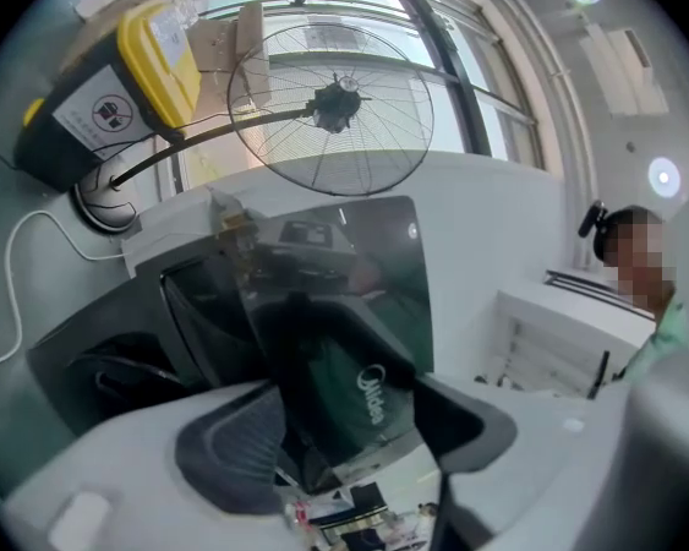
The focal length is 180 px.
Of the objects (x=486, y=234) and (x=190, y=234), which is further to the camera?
(x=486, y=234)

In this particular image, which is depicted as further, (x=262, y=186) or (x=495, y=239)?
(x=495, y=239)

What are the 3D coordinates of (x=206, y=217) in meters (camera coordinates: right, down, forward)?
(-0.479, -0.209, 0.546)

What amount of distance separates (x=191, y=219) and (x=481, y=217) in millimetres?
1676

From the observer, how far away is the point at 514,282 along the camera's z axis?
4.717ft

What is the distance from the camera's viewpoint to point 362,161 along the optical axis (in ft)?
2.762

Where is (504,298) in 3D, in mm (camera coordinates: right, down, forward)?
(1437, 183, 1349)

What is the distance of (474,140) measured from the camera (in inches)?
51.03

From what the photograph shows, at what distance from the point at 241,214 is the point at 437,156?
1116 mm

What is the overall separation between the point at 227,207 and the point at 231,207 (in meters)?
0.020

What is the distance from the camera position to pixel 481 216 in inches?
45.35

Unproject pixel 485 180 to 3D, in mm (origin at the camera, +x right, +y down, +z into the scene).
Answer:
(1033, -716, 1103)

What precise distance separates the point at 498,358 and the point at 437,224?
1.694 metres

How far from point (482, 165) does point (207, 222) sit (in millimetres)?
1688

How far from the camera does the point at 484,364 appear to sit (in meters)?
1.603

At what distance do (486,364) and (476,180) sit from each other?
185.0cm

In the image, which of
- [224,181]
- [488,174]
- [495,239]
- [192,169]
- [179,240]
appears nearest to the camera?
[179,240]

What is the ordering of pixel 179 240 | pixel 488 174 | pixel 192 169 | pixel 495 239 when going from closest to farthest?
pixel 179 240
pixel 192 169
pixel 488 174
pixel 495 239

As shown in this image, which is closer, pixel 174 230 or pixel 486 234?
pixel 174 230

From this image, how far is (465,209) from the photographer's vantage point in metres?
1.101

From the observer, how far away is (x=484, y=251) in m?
1.225

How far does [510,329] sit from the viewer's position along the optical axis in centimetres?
141.2

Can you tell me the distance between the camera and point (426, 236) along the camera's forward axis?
106.3 centimetres
